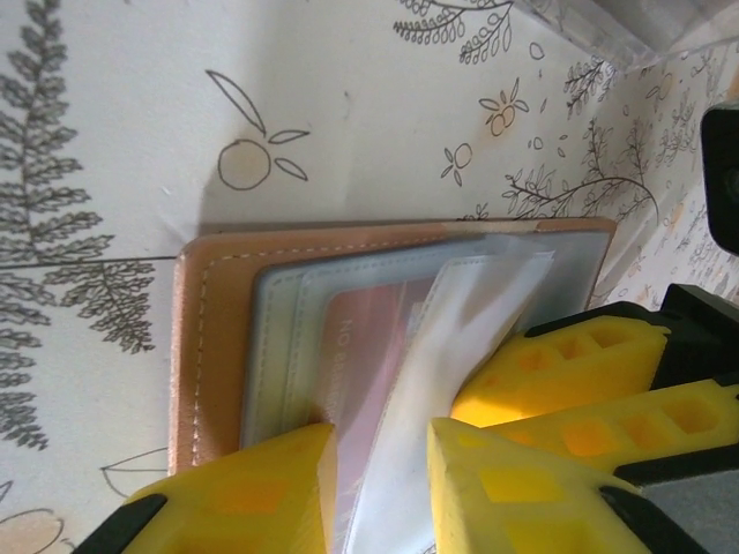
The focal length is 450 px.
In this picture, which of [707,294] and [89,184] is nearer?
[89,184]

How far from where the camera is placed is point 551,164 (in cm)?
12.8

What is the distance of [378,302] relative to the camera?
0.312ft

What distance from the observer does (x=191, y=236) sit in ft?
0.222

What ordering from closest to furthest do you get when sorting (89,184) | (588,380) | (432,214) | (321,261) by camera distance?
(89,184)
(321,261)
(432,214)
(588,380)

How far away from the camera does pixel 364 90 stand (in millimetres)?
77

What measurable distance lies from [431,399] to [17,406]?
0.093 meters

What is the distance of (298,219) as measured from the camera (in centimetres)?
7.9

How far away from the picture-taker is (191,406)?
0.077m

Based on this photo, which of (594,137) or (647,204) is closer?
(594,137)

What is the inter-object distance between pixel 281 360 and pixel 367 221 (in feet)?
0.104

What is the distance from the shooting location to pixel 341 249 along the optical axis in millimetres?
84

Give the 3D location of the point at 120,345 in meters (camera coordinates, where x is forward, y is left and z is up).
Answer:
(0.067, 0.038, -0.010)

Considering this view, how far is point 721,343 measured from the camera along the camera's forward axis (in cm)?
12.4

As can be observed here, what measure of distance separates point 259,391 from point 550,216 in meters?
0.103

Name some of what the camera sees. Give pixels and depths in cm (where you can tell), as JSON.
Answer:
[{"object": "pinkish credit card", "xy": [358, 346], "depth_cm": 9.6}, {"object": "card holder", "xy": [214, 336], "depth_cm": 7.4}, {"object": "clear sleeve leaf", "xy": [462, 322]}]

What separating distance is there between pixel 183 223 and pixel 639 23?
0.368 feet

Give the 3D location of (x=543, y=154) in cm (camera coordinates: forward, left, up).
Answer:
(12.3, -4.7, 3.4)
